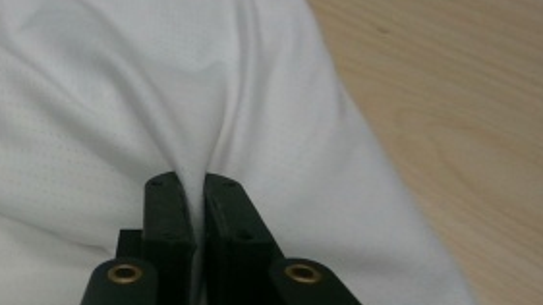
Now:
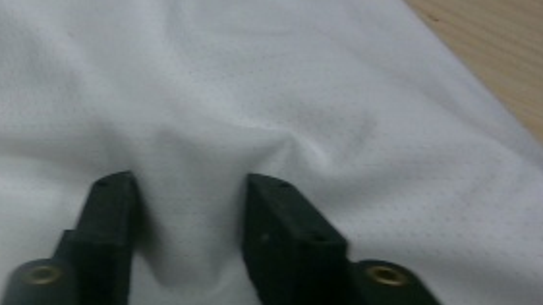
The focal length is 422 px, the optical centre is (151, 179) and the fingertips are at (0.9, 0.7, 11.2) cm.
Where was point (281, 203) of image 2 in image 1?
[219, 202]
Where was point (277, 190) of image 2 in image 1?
[221, 189]
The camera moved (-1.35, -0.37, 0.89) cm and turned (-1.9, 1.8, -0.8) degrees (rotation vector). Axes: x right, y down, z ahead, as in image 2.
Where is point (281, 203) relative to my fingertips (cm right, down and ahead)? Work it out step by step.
Match in image 1: (219, 202)
Lens distortion: small
Corrected for the turn = (219, 202) rotated by (1.9, -1.8, 0.8) degrees = (205, 189)
Parallax in x = 205 - 281 = -76 px
Pixels from centre = 205 - 151 = 54 px
Depth = (focal length × move right - pixels from centre × move ahead) / parallax = (422 × (-1.35) - 54 × 0.89) / (-76) = (-569.7 - 48.06) / (-76) = -617.76 / (-76) = 8.1 cm
Right of the camera = (x - centre x) × depth / focal length = (281 - 151) × 8.1 / 422 = 2.5 cm
Down from the camera = (y - centre y) × depth / focal length = (203 - 179) × 8.1 / 422 = 0.5 cm
From the fingertips = (right, down, depth) - fingertips = (2.5, 0.5, 8.1) - (0.9, 0.7, 11.2) = (1.6, -0.2, -3.1) cm
Between the fingers? maybe
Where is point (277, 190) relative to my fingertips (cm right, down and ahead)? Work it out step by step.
Match in image 1: (221, 189)
Lens distortion: small
Corrected for the turn = (221, 189) rotated by (1.9, -1.8, 0.8) degrees = (207, 176)
Parallax in x = 207 - 277 = -70 px
Pixels from centre = 207 - 151 = 56 px
Depth = (focal length × move right - pixels from centre × move ahead) / parallax = (422 × (-1.35) - 56 × 0.89) / (-70) = (-569.7 - 49.84) / (-70) = -619.54 / (-70) = 8.9 cm
Right of the camera = (x - centre x) × depth / focal length = (277 - 151) × 8.9 / 422 = 2.7 cm
Down from the camera = (y - centre y) × depth / focal length = (190 - 179) × 8.9 / 422 = 0.2 cm
From the fingertips = (right, down, depth) - fingertips = (2.7, 0.2, 8.9) - (0.9, 0.7, 11.2) = (1.8, -0.5, -2.3) cm
Between the fingers? maybe
